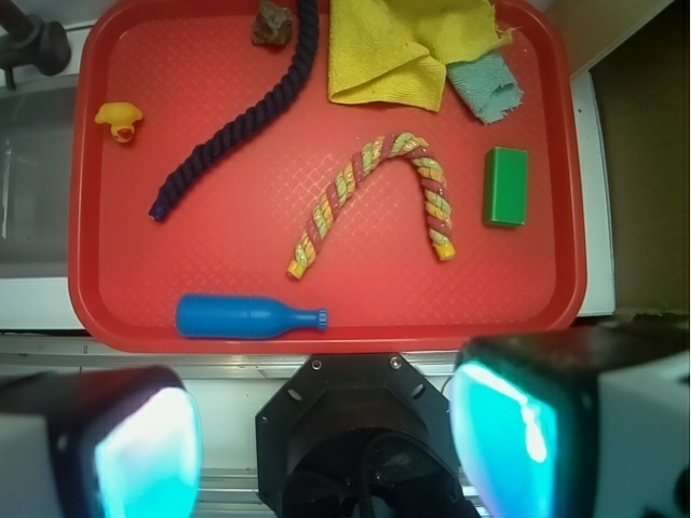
What's the z-distance of pixel (358, 133) from the camera? Answer: around 282 mm
Along the viewing direction, how far away is the small bright-blue plastic bottle at (248, 318)? Answer: around 247 mm
Taking 600 mm as the threshold, is pixel (591, 46) beyond it from the camera? Return a boolean. Answer: false
How far off is pixel (577, 56) from whoever took this picture? Answer: around 270 mm
Where along the depth axis is pixel (444, 232), counting from the camera? Answer: around 271 mm
